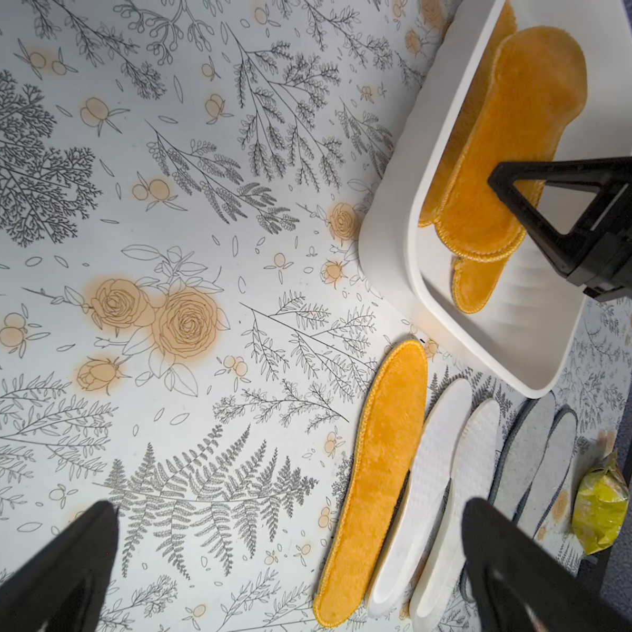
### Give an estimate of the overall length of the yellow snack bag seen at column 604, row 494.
14.7 centimeters

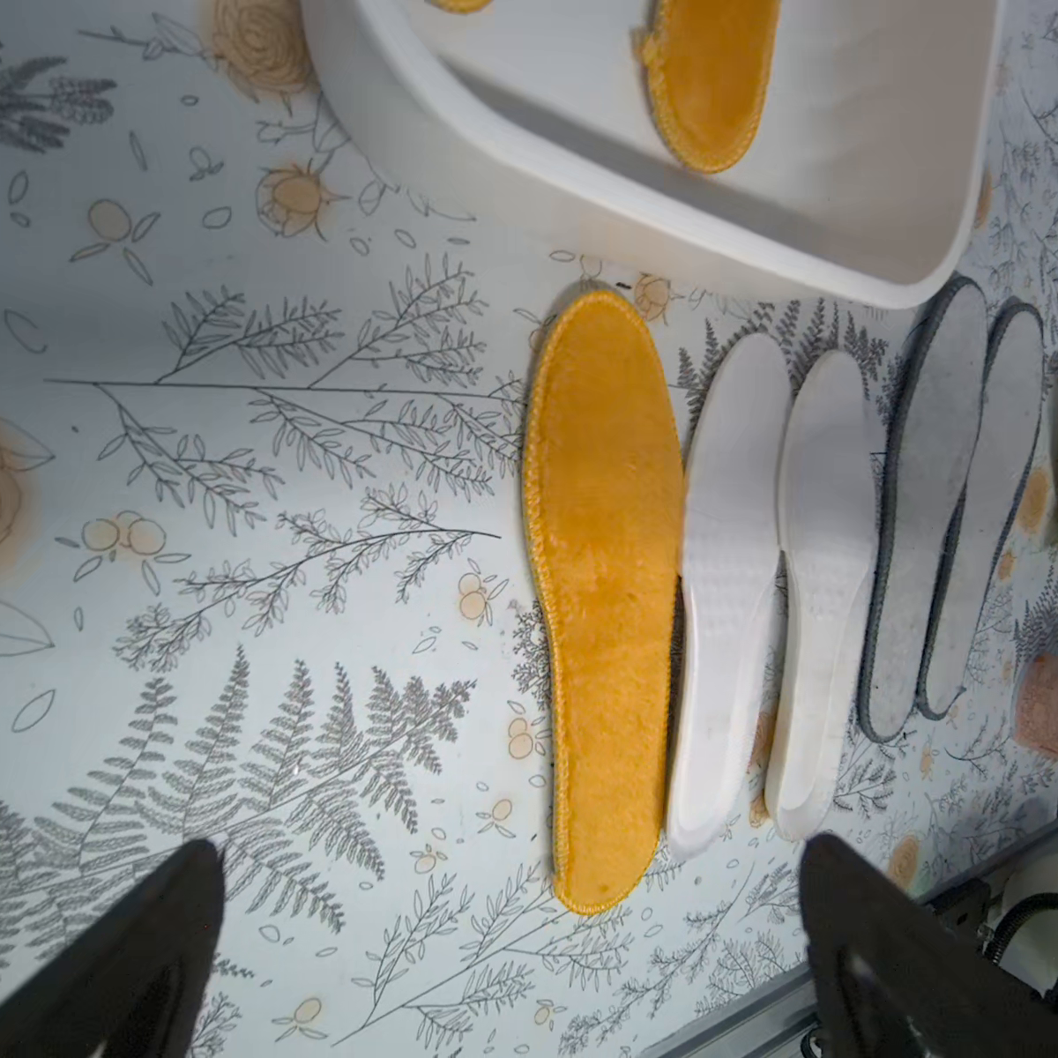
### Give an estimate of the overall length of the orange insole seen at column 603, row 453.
24.0 centimeters

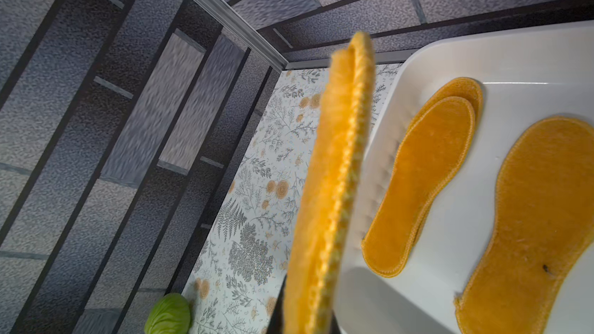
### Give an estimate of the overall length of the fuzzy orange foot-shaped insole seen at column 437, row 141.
27.4 centimeters

